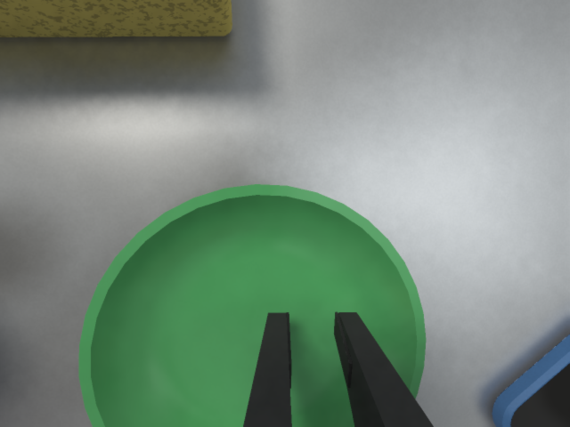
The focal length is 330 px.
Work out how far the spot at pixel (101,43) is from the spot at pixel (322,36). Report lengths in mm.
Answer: approx 69 mm
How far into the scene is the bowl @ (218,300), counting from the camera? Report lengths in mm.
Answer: Maybe 108 mm.
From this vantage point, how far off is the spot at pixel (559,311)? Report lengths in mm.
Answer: I'd say 131 mm.
